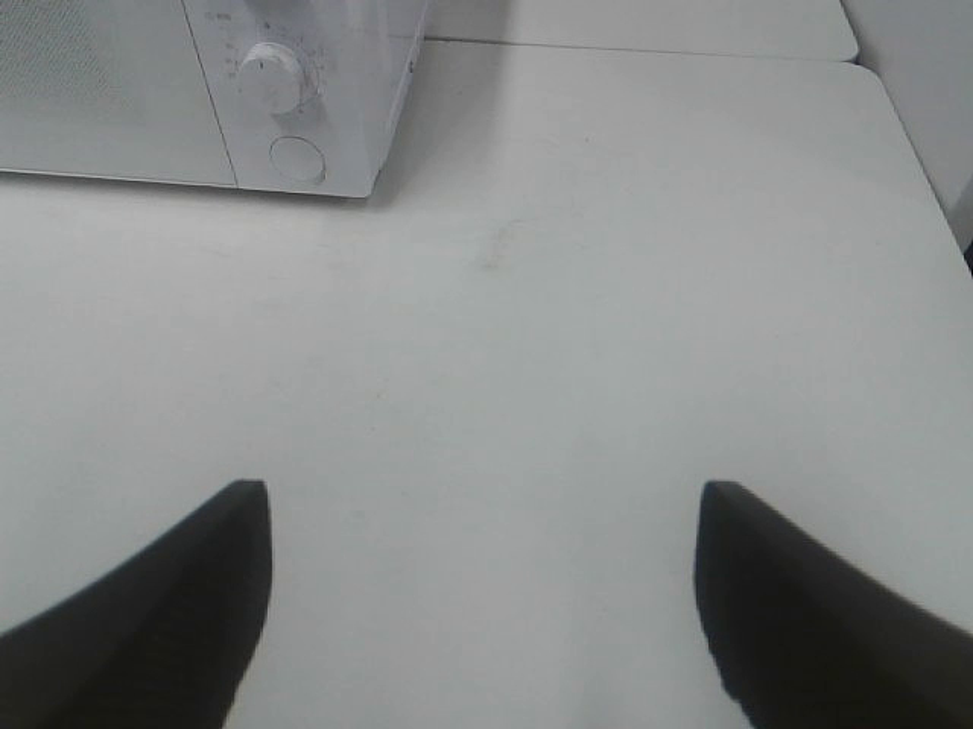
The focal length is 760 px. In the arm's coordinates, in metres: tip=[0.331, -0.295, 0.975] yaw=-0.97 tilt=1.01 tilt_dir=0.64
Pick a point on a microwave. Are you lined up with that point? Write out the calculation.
Microwave: at (199, 93)
Going straight down, the gripper lands: below the image
Offset right in the image ≈ -0.181 m
Offset up in the image ≈ 0.355 m
Image right, in the arm's axes = (cos(yaw), sin(yaw)) = (cos(-0.97), sin(-0.97)) = (0.565, -0.825)
Image up, in the arm's axes = (-sin(yaw), cos(yaw)) = (0.825, 0.565)
Move = offset right × image right + offset up × image up = -0.181 × (0.565, -0.825) + 0.355 × (0.825, 0.565) = (0.191, 0.350) m
Target = tip + move = (0.331, -0.295) + (0.191, 0.350) = (0.522, 0.055) m
Distance to move = √(0.191² + 0.350²) = 0.399 m
Lined up (within 0.02 m)? 0.399 ≥ 0.02, so no
